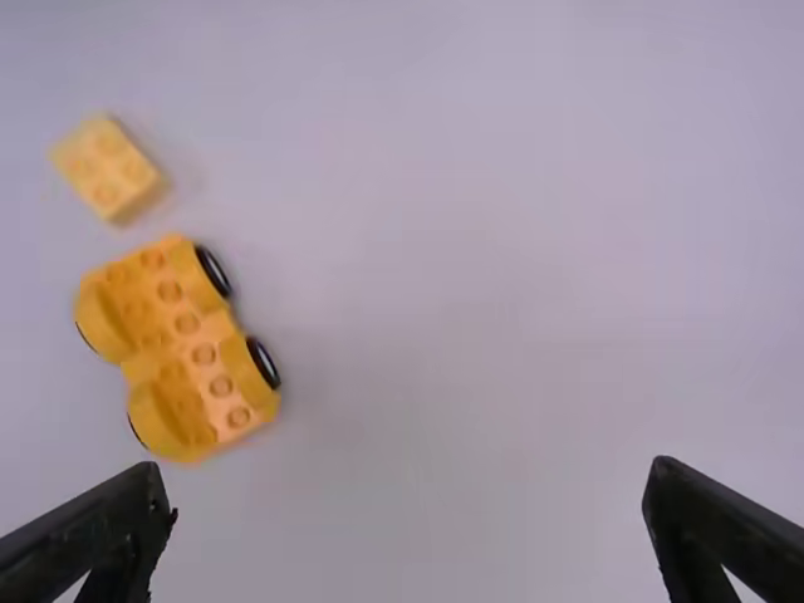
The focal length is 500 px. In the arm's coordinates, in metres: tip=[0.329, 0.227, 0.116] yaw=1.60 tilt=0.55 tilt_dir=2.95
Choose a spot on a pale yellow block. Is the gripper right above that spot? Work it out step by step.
Pale yellow block: pixel (98, 160)
Going straight down, the gripper lands at: (366, 404)
Offset right in the picture ~ -0.120 m
Offset up in the picture ~ 0.111 m
Picture right, in the arm's axes = (cos(yaw), sin(yaw)) = (cos(1.60), sin(1.60)) = (-0.029, 1.000)
Picture up, in the arm's axes = (-sin(yaw), cos(yaw)) = (-1.000, -0.029)
Move = offset right * picture right + offset up * picture up = -0.120 * (-0.029, 1.000) + 0.111 * (-1.000, -0.029) = (-0.108, -0.123) m
Target = tip + move = (0.329, 0.227) + (-0.108, -0.123) = (0.221, 0.104) m
Distance to move = sqrt((-0.108)**2 + (-0.123)**2) = 0.164 m
Lined up (within 0.02 m)? 0.164 >= 0.02, so no
